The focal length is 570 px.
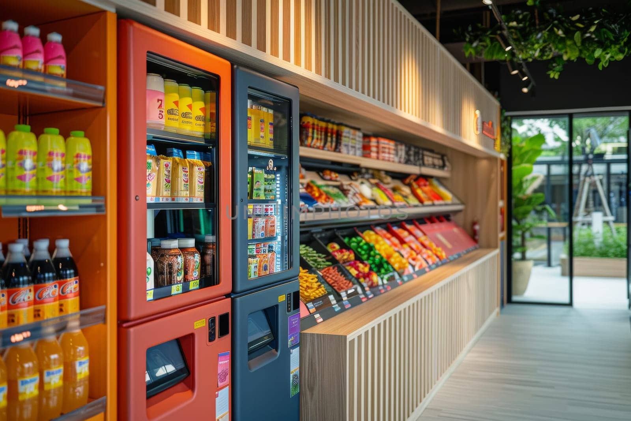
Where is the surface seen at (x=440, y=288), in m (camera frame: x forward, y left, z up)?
(4.78, -1.04, -0.65)

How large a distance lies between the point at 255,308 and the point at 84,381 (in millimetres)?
862

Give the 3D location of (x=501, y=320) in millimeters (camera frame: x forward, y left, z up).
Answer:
(7477, -2423, -1437)

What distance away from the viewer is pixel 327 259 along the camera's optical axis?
388 cm

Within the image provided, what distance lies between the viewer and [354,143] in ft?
14.3

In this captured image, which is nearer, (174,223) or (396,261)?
(174,223)

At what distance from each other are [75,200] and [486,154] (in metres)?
6.42

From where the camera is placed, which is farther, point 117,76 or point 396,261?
point 396,261

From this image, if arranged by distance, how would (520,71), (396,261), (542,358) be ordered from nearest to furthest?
(396,261), (542,358), (520,71)

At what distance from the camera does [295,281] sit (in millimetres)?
2811

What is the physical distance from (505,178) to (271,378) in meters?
6.77

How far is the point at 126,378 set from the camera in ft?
5.89

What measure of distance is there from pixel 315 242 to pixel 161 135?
2138 millimetres

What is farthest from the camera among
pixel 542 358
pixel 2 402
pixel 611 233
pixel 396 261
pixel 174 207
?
pixel 611 233

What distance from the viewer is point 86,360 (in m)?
1.72

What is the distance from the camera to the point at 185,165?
2.15 m

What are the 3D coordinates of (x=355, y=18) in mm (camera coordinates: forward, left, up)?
(3273, -231, 1098)

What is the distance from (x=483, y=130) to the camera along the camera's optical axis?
6.63 m

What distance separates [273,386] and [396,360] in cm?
128

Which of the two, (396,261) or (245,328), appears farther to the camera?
(396,261)

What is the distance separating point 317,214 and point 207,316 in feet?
4.97

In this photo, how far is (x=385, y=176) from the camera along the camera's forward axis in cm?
562

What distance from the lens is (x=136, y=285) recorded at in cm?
181
